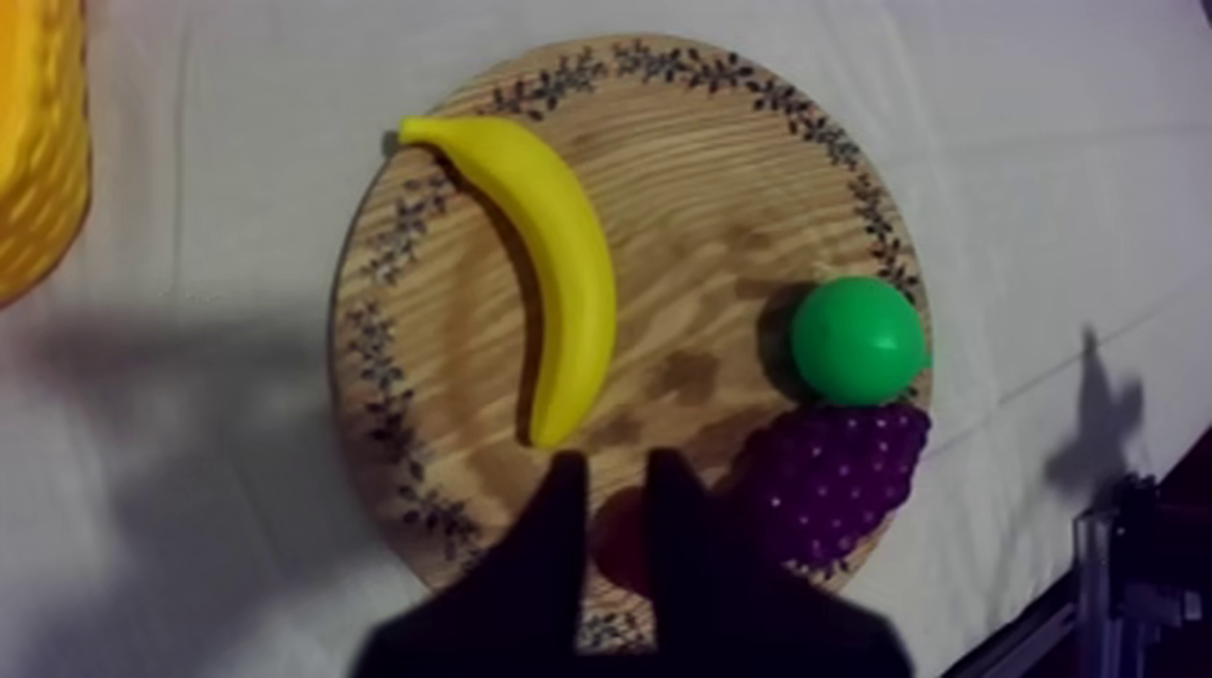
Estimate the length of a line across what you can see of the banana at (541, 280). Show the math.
Actual span ≈ 13.3 cm
Endpoints: (471, 118), (594, 401)
Span in the image = √((594 − 471)² + (401 − 118)²) = 309 px
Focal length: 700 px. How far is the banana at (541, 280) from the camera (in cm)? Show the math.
Depth = focal length × actual span ÷ span in the image = 700 × 13.3 ÷ 309 = 30.1 cm
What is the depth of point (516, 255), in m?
0.322
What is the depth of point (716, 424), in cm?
35.2
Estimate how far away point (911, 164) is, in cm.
40.8
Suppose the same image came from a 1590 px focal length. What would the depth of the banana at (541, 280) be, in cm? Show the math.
Depth = focal length × actual span ÷ span in the image = 1590 × 13.3 ÷ 309 = 68.4 cm
